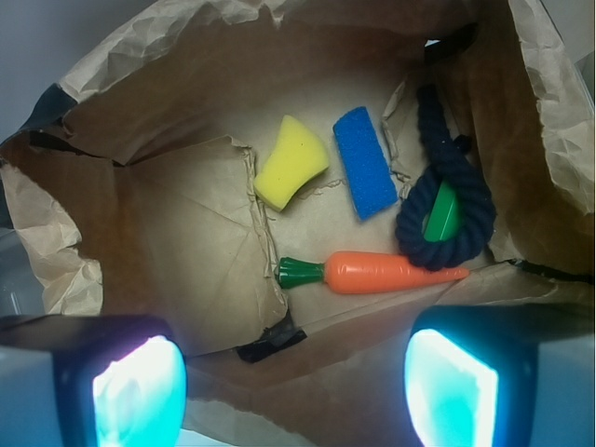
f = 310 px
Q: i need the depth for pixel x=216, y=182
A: Relative to the camera, pixel x=216, y=182 sits at a depth of 22.6 cm.
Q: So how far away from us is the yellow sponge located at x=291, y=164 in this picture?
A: The camera is separated from the yellow sponge located at x=291, y=164 by 19.5 cm.
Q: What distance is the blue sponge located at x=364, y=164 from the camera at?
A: The blue sponge located at x=364, y=164 is at a depth of 20.0 cm.
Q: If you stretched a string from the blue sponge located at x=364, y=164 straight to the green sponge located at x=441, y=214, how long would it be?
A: Going straight from the blue sponge located at x=364, y=164 to the green sponge located at x=441, y=214 covers 5.9 cm.
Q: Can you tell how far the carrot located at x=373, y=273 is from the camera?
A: The carrot located at x=373, y=273 appears at a camera distance of 20.2 cm.
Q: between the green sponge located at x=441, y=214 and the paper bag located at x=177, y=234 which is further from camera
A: Comparing how far the green sponge located at x=441, y=214 and the paper bag located at x=177, y=234 are from the camera, the farther is the paper bag.
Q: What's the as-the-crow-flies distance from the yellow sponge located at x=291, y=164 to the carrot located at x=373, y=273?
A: The distance of the yellow sponge located at x=291, y=164 from the carrot located at x=373, y=273 is about 8.9 cm.
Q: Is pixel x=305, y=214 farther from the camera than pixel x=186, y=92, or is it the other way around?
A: Seen from the camera, of pixel x=305, y=214 and pixel x=186, y=92 the further one is pixel x=305, y=214.
